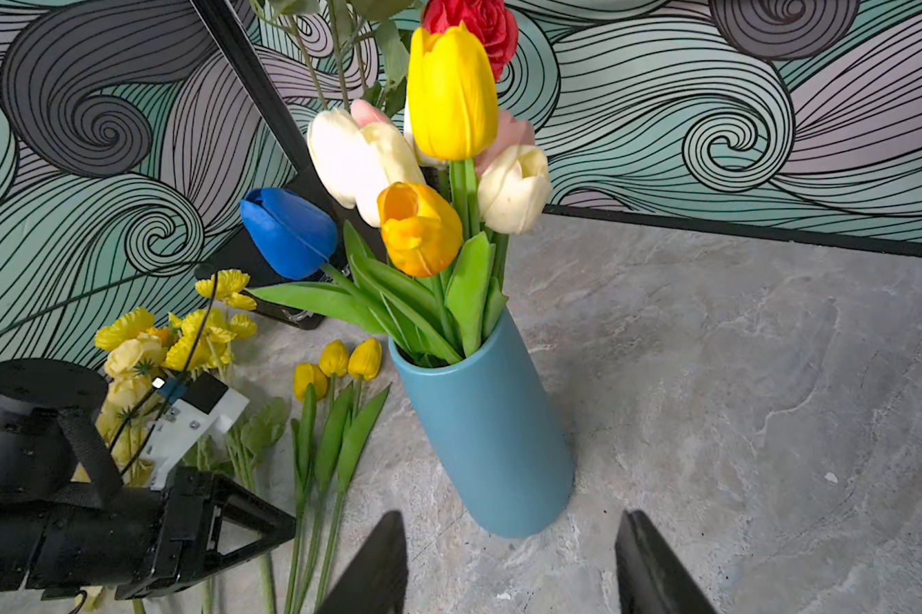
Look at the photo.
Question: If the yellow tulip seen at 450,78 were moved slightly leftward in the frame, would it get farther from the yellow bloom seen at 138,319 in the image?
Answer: no

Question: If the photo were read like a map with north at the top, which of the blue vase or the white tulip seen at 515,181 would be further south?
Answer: the blue vase

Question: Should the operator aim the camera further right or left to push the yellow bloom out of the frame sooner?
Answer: right

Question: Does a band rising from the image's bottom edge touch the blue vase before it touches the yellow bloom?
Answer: yes

